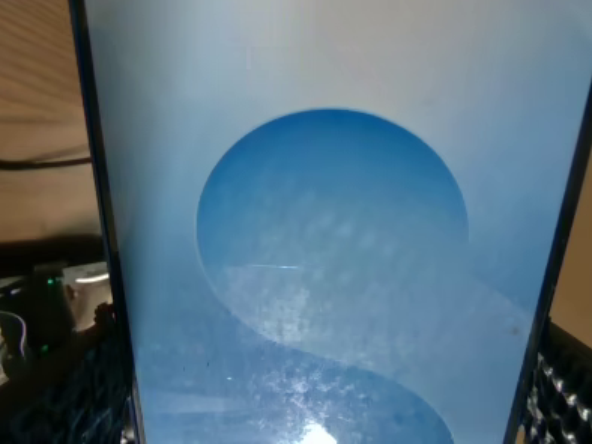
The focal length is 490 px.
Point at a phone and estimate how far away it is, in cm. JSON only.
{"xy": [346, 53], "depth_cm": 6.9}
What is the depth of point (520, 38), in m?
0.068
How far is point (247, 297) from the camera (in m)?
0.083
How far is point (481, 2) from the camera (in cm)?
6.6
